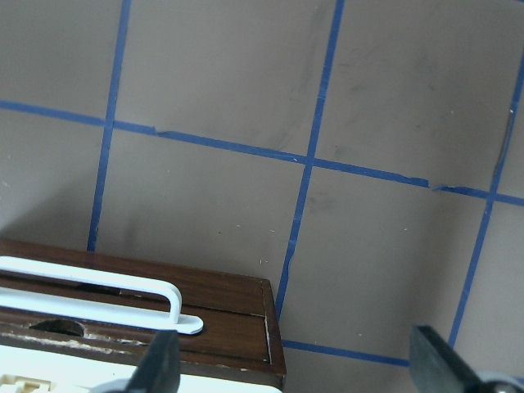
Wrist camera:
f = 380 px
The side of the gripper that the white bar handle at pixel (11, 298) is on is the left.
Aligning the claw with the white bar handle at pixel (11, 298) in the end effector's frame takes 0.22 metres to the left and 0.04 metres down.
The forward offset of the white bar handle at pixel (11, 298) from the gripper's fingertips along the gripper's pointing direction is 0.14 metres.
